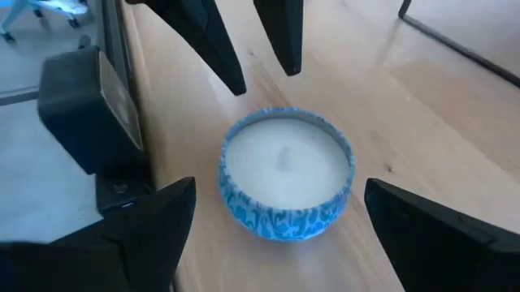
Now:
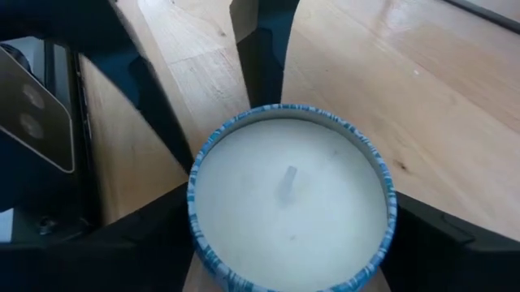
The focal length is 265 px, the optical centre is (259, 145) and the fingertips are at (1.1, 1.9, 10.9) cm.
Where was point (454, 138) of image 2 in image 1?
[432, 152]
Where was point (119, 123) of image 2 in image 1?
[168, 119]
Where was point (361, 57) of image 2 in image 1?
[364, 81]
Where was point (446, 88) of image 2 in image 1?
[431, 113]
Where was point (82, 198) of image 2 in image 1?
[145, 170]
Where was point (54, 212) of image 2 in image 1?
[125, 178]
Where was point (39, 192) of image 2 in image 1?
[119, 162]
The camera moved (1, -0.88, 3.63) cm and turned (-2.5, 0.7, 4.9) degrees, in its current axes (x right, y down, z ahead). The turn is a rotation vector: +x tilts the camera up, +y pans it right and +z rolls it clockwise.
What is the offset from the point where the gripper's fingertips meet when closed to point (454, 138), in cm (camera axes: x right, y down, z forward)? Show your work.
Same point in image 1: (432, 152)
Lens distortion: small
With the camera's turn undone = (432, 152) rotated by (2.5, -0.7, -4.9) degrees = (427, 126)
Parallax in x = 427 - 454 = -27 px
Pixels from centre = 427 - 259 = 168 px
Depth = (focal length * move right - pixels from centre * move ahead) / parallax = (265 * 1 - 168 * 3.63) / (-27) = (265 - 609.84) / (-27) = -344.84 / (-27) = 12.8 cm
Right of the camera ~ 9.6 cm
Down from the camera ~ -0.3 cm
Offset = (right, down, depth) - fingertips = (9.6, -0.3, 12.8) - (1.1, 1.9, 10.9) = (8.5, -2.2, 1.9) cm
Would the fingertips close on that exact spot? no
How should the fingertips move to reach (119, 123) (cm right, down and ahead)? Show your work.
Same point in image 1: (168, 119)
Lens distortion: small
With the camera's turn undone = (168, 119) rotated by (2.5, -0.7, -4.9) degrees = (162, 115)
Parallax in x = 162 - 119 = 43 px
Pixels from centre = 162 - 259 = -97 px
Depth = (focal length * move right - pixels from centre * move ahead) / parallax = (265 * 1 - (-97) * 3.63) / 43 = (265 - (-352.11)) / 43 = 617.11 / 43 = 14.4 cm
Right of the camera = (x - centre x) * depth / focal length = (119 - 259) * 14.4 / 265 = -7.6 cm
Down from the camera = (y - centre y) * depth / focal length = (123 - 145) * 14.4 / 265 = -1.2 cm
Offset = (right, down, depth) - fingertips = (-7.6, -1.2, 14.4) - (1.1, 1.9, 10.9) = (-8.7, -3.1, 3.5) cm
Would the fingertips close on that exact spot? no
